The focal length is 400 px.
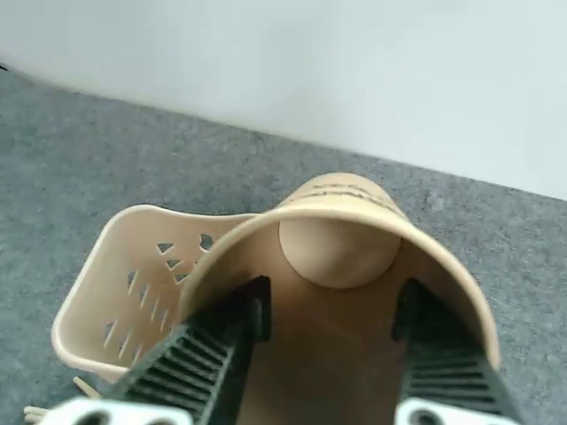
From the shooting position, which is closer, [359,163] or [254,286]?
[254,286]

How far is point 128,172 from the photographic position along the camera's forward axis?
0.42m

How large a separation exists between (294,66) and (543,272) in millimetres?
280

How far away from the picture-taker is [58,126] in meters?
0.47

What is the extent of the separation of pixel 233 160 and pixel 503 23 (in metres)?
0.27

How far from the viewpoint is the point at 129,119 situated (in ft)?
1.55

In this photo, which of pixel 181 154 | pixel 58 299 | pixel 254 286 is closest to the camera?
pixel 254 286

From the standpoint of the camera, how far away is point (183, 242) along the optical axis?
19.9cm

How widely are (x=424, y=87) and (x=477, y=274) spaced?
163 millimetres

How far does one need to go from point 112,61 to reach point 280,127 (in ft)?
0.68

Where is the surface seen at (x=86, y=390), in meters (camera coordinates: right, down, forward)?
(-0.150, 0.129, 0.290)

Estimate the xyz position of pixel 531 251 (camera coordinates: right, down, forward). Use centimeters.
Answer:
(20.2, 3.3, 34.2)

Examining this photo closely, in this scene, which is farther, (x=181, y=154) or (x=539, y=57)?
(x=181, y=154)

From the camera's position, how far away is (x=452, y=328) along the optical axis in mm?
100

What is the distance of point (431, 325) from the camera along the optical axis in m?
0.10

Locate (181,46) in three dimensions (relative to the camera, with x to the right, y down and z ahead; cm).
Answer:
(-11.4, -16.9, 40.6)

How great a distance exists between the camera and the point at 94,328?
17.6 cm

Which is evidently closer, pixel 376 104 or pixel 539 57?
pixel 539 57

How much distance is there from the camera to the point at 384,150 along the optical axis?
1.344ft

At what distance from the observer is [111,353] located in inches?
7.42

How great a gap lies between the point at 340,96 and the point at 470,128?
4.74 inches

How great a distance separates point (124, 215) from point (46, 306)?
21.4cm

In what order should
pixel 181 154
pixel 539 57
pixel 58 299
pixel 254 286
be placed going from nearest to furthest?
pixel 254 286, pixel 539 57, pixel 58 299, pixel 181 154
